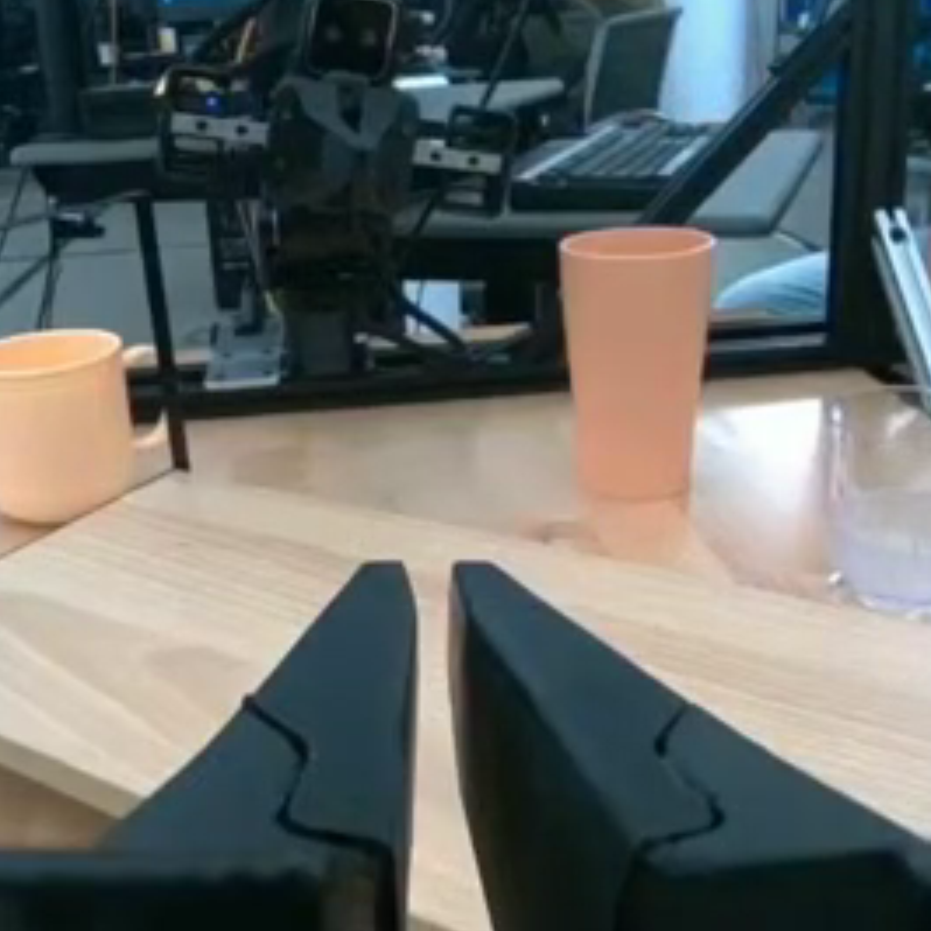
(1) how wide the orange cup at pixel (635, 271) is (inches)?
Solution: The real width of the orange cup at pixel (635, 271) is roughly 2.5 inches.
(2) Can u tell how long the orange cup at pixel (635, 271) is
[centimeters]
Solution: The longest visible dimension of the orange cup at pixel (635, 271) is 14.4 centimeters.
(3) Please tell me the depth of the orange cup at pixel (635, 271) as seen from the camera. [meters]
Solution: From the lens, the orange cup at pixel (635, 271) is about 0.541 meters away.
